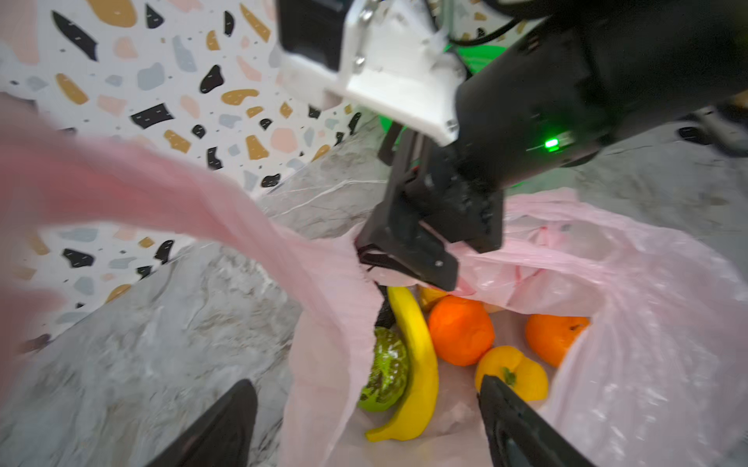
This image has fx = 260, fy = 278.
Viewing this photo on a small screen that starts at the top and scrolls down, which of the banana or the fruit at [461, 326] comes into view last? the banana
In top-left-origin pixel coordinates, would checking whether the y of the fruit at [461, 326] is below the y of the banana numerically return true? yes
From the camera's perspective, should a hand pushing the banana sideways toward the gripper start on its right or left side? right
